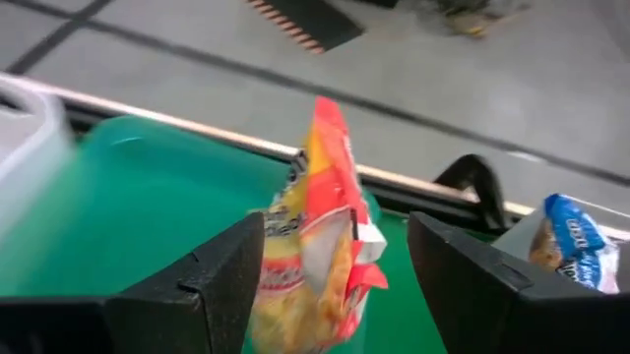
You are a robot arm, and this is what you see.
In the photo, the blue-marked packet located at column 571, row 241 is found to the right of the gripper.
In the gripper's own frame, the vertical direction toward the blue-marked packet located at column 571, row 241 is down.
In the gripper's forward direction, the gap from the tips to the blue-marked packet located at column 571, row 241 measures 0.080m.
